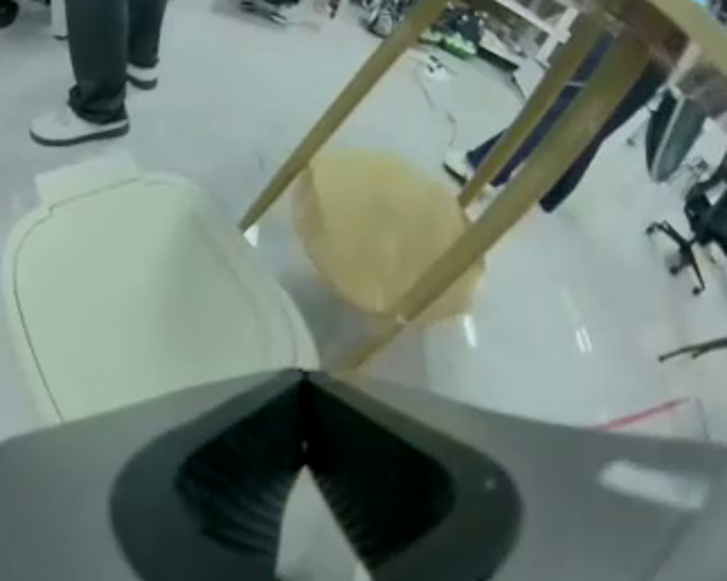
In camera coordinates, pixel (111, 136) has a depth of 681 millimetres.
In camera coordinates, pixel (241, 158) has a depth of 866 millimetres.
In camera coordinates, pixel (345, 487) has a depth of 101 millimetres.
